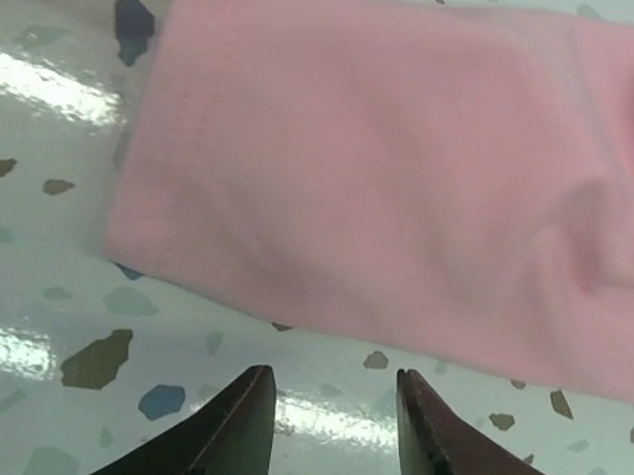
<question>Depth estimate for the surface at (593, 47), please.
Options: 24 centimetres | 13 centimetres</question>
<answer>24 centimetres</answer>
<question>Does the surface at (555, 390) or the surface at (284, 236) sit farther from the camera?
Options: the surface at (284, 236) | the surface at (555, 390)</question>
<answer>the surface at (555, 390)</answer>
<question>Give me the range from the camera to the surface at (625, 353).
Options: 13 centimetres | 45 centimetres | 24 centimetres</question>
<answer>24 centimetres</answer>
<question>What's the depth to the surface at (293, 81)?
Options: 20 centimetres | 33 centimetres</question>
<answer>20 centimetres</answer>
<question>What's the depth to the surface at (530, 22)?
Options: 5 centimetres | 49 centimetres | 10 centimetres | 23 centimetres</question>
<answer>23 centimetres</answer>
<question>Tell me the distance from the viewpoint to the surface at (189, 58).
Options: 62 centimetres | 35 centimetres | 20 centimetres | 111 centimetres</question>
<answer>20 centimetres</answer>
